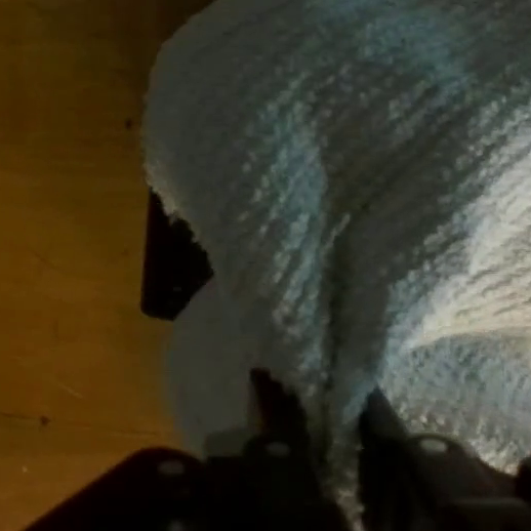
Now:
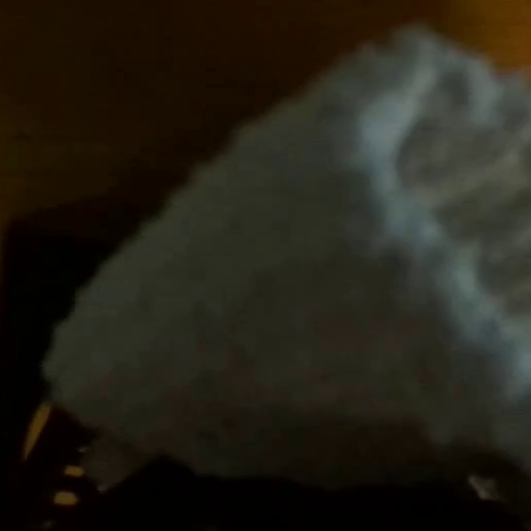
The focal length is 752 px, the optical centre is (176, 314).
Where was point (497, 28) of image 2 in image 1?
out of view
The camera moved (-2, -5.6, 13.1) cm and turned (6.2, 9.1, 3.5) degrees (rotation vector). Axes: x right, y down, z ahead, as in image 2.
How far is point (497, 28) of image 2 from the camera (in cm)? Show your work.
Match in image 1: out of view, so can't triangulate
Depth ≈ 21.5 cm
